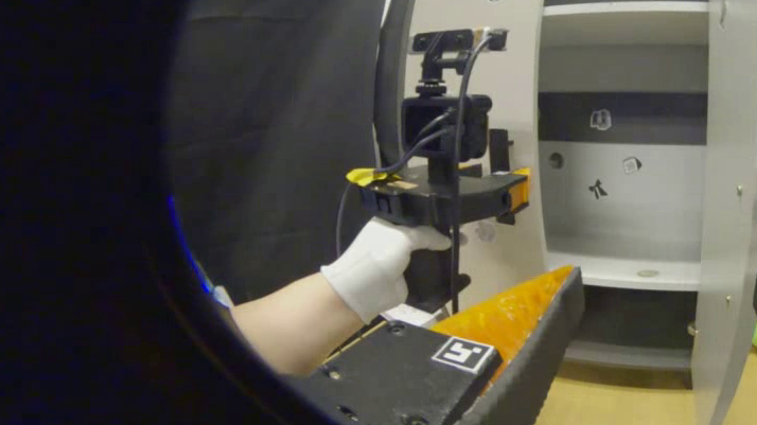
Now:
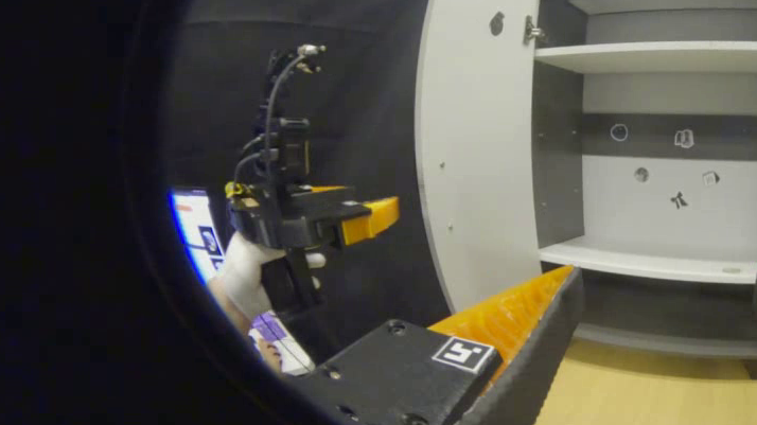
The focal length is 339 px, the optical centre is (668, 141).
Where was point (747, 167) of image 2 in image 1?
[671, 152]
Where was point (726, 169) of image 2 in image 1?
[648, 153]
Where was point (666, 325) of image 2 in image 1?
[587, 330]
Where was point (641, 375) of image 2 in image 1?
[568, 382]
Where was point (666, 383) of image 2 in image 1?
[594, 391]
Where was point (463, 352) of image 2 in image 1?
on the gripper
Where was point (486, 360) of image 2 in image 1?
on the gripper
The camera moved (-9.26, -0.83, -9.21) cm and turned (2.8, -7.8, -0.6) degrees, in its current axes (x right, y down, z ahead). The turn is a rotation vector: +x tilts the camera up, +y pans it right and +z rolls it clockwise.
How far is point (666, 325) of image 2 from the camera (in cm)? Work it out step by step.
Same point in image 1: (587, 330)
Lens distortion: too large to triangulate
Depth by eye ≈ 70.6 cm
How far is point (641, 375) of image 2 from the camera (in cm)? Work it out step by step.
Same point in image 1: (568, 382)
Lens distortion: too large to triangulate
Depth by eye ≈ 65.1 cm
